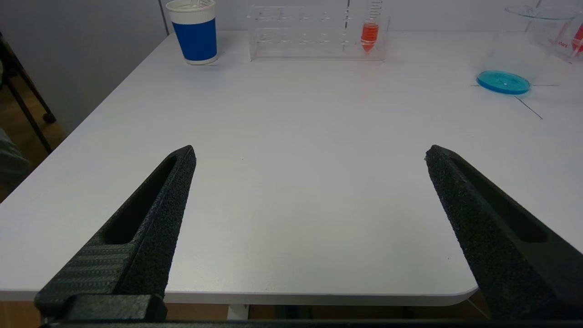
Depth to pixel (50, 22), please. Report lengths in metres. No need to be exact. 0.70 metres
Camera-to-pixel (165, 48) range in metres? No need to be exact. 0.58 metres
please estimate depth for pixel (449, 238)
Report lengths in metres. No need to be exact. 0.24 metres
